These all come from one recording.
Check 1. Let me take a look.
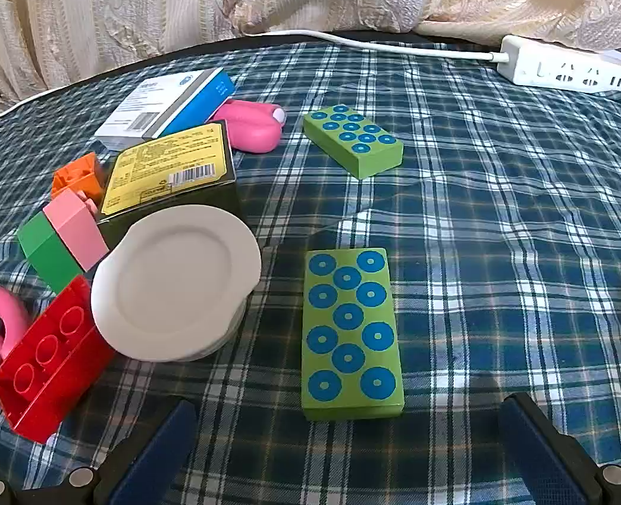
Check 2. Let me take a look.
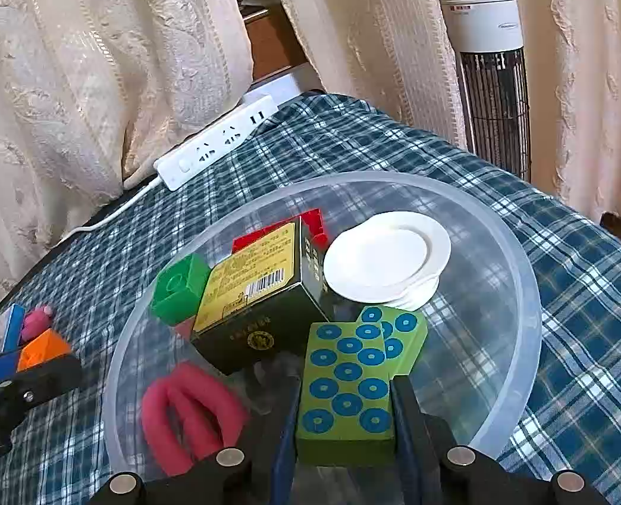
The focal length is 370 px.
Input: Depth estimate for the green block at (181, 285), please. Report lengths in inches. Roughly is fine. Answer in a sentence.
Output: Relative to the camera, the green block at (181, 285) sits at a depth of 8 inches.
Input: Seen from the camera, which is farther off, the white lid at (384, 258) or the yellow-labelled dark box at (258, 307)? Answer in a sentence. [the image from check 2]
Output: Of the white lid at (384, 258) and the yellow-labelled dark box at (258, 307), the camera is farther from the white lid.
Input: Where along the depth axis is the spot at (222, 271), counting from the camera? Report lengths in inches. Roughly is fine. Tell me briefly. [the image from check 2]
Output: The spot at (222, 271) sits 8 inches from the camera.
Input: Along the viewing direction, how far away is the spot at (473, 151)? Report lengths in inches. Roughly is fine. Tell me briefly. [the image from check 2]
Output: The spot at (473, 151) is at a depth of 22 inches.
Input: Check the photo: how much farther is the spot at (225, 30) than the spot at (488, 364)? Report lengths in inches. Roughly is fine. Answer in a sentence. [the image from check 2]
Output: The front-to-back separation from the spot at (488, 364) back to the spot at (225, 30) is 10 inches.
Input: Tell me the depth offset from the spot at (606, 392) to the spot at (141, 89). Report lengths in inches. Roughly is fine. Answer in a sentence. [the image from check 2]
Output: Behind the spot at (606, 392), at a greater camera distance, sits the spot at (141, 89), by 15 inches.
